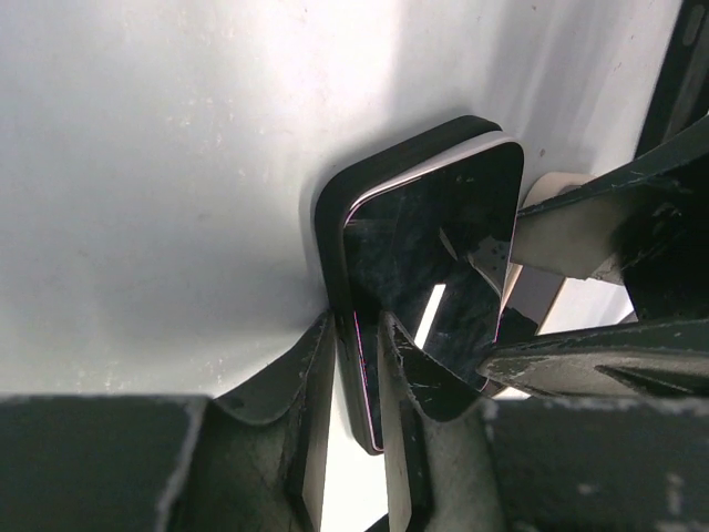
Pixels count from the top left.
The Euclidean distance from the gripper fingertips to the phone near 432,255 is 0.04 m.
